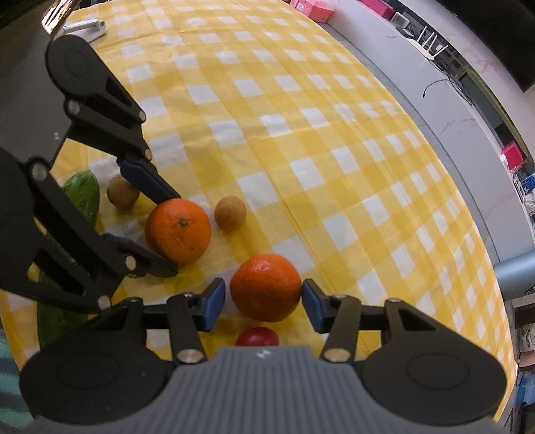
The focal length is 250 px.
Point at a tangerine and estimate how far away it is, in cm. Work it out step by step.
Position in the image: (266, 283)
Edges: (230, 287), (300, 287)
Size in pixels = 300 - 230 = 70 px
Real size ≈ 3.9 cm
Distance from the camera = focal length × real size / size in pixels = 250 × 3.9 / 70 = 13.9 cm
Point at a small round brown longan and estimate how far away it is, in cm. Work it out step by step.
Position in the image: (231, 211)
Edges: (230, 195), (230, 230)
Size in pixels = 230 - 195 = 35 px
Real size ≈ 2.6 cm
Distance from the camera = focal length × real size / size in pixels = 250 × 2.6 / 35 = 18.6 cm
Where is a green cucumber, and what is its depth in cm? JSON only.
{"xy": [84, 186], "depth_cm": 13.8}
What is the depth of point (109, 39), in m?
0.233
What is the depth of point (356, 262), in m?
0.217
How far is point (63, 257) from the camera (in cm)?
7.1
